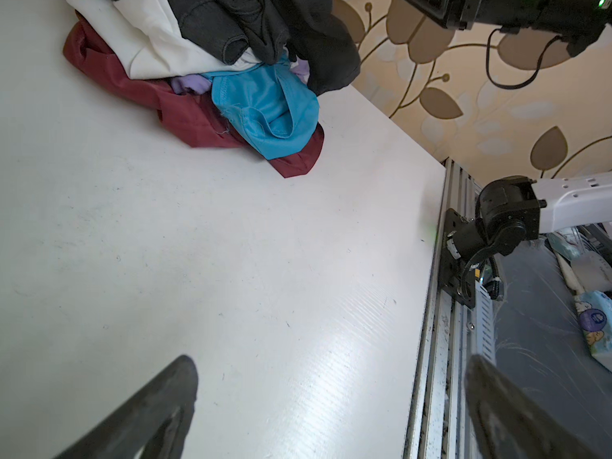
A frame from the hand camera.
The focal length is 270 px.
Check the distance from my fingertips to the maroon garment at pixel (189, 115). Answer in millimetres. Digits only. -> 311
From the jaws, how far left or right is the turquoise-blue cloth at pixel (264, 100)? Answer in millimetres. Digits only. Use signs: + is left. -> +87
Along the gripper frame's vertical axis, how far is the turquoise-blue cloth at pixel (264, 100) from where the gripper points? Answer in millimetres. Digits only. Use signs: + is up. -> +54
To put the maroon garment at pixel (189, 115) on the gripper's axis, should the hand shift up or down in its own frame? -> up
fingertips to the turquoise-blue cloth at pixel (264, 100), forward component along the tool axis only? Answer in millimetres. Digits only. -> 335
